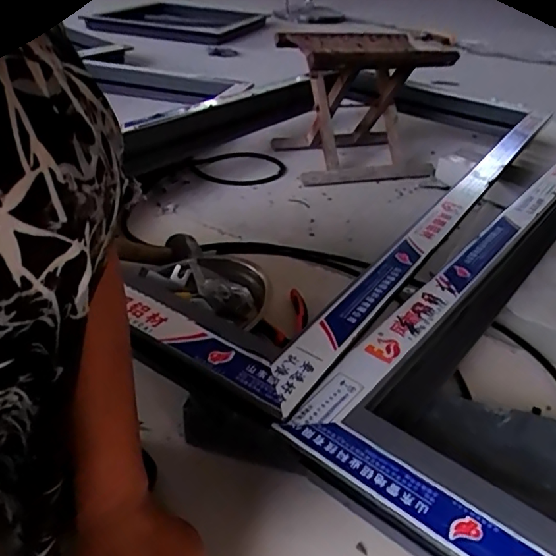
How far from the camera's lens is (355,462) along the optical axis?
14.51 inches

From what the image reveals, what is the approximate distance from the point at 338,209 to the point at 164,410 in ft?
1.995

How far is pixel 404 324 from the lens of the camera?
1.676ft

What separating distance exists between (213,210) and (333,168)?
297 mm

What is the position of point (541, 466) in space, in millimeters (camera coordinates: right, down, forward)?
(232, 167, 460)

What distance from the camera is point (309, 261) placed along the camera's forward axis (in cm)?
82.8

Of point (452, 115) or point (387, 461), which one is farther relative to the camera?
point (452, 115)

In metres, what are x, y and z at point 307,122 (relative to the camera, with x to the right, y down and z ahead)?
(0.075, -0.386, 1.295)

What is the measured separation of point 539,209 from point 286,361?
0.515 meters

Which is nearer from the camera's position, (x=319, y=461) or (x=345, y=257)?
(x=319, y=461)

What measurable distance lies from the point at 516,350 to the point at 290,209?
0.497 meters

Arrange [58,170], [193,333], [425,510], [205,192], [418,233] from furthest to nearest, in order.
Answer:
[205,192] > [418,233] > [193,333] > [425,510] > [58,170]

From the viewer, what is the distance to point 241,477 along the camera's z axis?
1.673 feet

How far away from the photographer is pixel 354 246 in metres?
0.901

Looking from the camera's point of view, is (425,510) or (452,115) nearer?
(425,510)

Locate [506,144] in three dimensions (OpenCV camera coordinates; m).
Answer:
(0.454, -0.264, 1.032)

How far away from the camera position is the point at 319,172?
3.741 ft

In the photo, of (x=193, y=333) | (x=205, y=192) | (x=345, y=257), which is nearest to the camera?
(x=193, y=333)

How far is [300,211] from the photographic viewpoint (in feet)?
3.337

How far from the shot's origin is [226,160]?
3.918 ft

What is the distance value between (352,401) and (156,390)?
9.12 inches

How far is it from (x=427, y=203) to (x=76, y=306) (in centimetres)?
95.9

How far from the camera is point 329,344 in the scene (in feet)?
1.512
